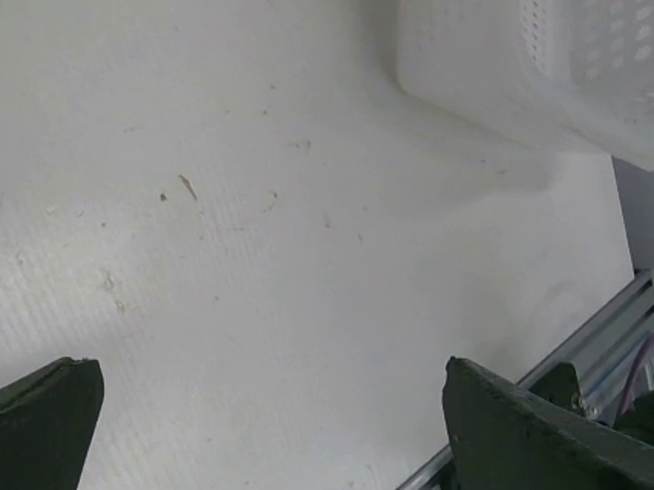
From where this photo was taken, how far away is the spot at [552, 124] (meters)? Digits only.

0.397

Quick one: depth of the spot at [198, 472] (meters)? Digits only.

0.300

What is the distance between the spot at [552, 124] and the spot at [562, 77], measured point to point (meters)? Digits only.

0.190

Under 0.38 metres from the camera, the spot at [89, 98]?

Yes

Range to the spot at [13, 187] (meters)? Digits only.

0.254

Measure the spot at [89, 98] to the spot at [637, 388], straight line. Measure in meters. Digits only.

0.623

